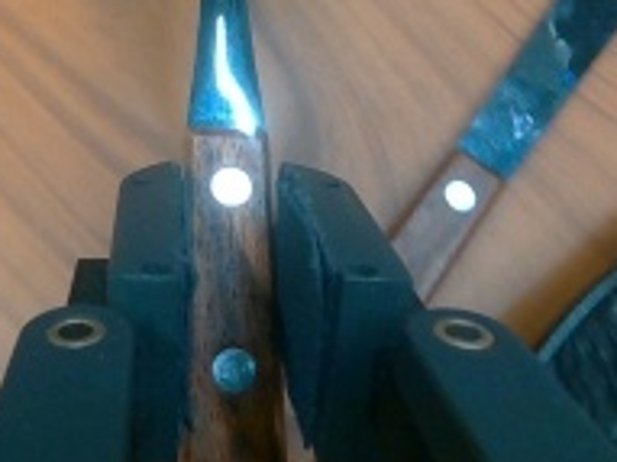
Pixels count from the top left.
Of the spot at pixel 289,27 and the spot at pixel 33,214, the camera is closer to the spot at pixel 33,214.
Of the spot at pixel 408,201 and the spot at pixel 214,289, the camera is closer to the spot at pixel 214,289.
The distance separating the spot at pixel 214,289 and the spot at pixel 33,214 is roughly 6.9 cm.
The distance from the camera to the spot at pixel 344,88 is 16.2 cm.
Straight-line distance, the spot at pixel 53,63 to the spot at pixel 344,88: 6.7 cm.
The spot at pixel 289,27 lies at a distance from the spot at pixel 408,201 of about 4.9 cm.
Relative to the camera, the spot at pixel 53,63 sits at a depth of 15.4 cm.
Seen from the camera, the spot at pixel 179,14 lies at a depth of 16.2 cm.
